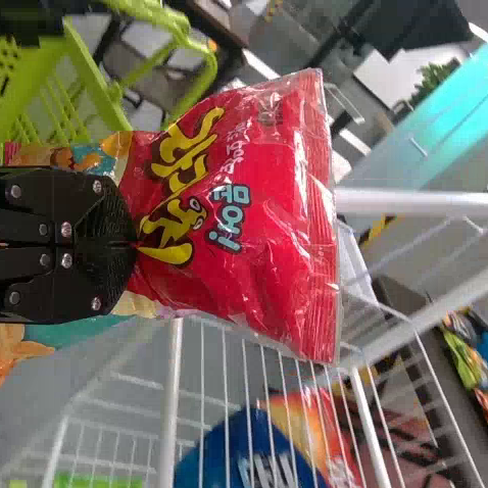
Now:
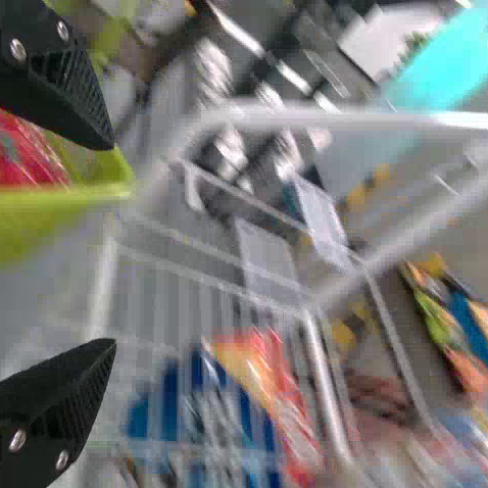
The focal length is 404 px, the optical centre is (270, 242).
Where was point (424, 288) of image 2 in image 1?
[452, 328]
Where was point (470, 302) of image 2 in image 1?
out of view
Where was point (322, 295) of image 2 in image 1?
[370, 353]
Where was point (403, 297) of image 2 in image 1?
[431, 337]
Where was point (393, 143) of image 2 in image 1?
[416, 178]
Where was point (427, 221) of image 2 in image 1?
[477, 287]
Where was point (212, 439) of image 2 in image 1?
out of view
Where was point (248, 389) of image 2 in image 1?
[305, 449]
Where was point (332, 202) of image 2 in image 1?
[354, 235]
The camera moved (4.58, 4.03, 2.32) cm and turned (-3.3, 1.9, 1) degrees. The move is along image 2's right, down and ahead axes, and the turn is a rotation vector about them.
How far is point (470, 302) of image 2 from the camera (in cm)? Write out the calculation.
Match in image 1: out of view, so can't triangulate
Estimated depth: about 132.4 cm
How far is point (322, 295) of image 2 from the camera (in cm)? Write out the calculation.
Match in image 1: (370, 353)
Lens distortion: small
With the camera's turn undone = (370, 353) rotated by (3.3, -1.9, -1) degrees = (356, 326)
Parallax in x = 356 - 322 = 34 px
Pixels from centre = 356 - 270 = 86 px
Depth = (focal length * move right - pixels from centre * move ahead) / parallax = (404 * 4.58 - 86 * 2.32) / 34 = (1850.32 - 199.52) / 34 = 1650.8 / 34 = 48.6 cm
